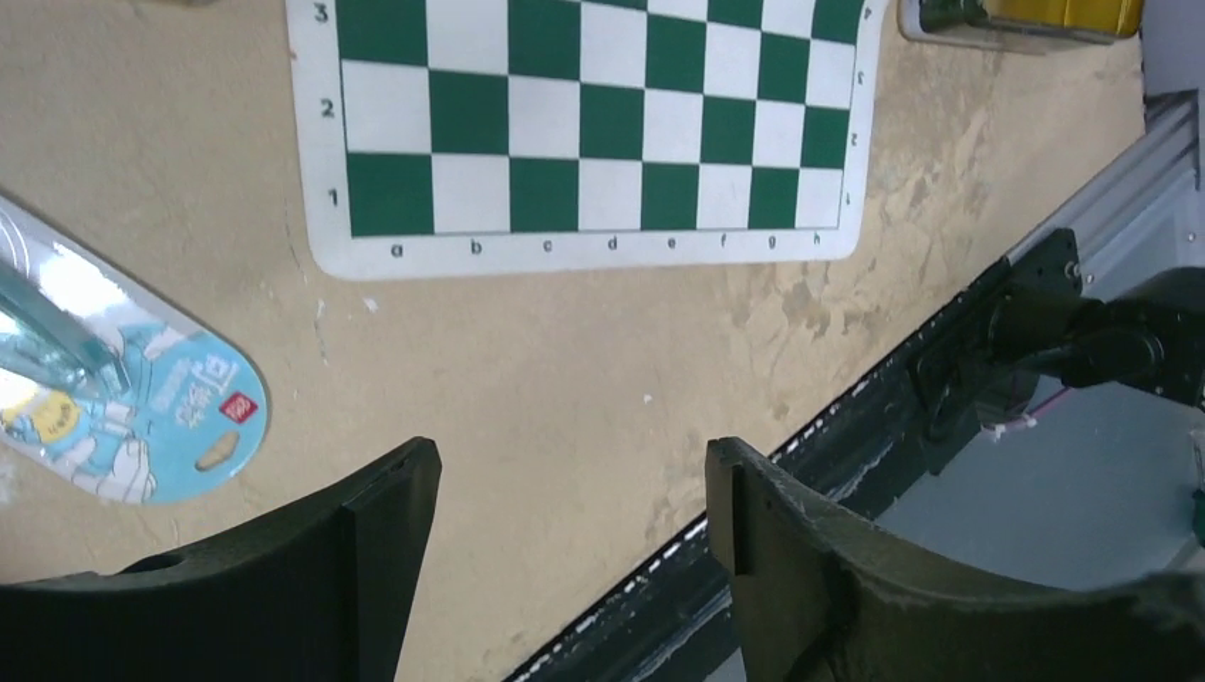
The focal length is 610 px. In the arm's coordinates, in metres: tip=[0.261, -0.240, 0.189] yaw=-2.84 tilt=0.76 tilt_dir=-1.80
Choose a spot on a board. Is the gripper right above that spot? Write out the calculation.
Board: pixel (537, 135)
Where the gripper would land: (439, 334)
Gap right in the picture ≈ 0.051 m
Gap up in the picture ≈ 0.096 m
Picture right, in the arm's axes = (cos(yaw), sin(yaw)) = (cos(-2.84), sin(-2.84)) = (-0.955, -0.297)
Picture up, in the arm's axes = (-sin(yaw), cos(yaw)) = (0.297, -0.955)
Move = gap right * picture right + gap up * picture up = 0.051 * (-0.955, -0.297) + 0.096 * (0.297, -0.955) = (-0.020, -0.107) m
New position = tip + move = (0.261, -0.240) + (-0.020, -0.107) = (0.241, -0.347) m
Distance to move = sqrt((-0.020)^2 + (-0.107)^2) = 0.109 m
Lined up (within 0.02 m)? 0.109 >= 0.02, so no
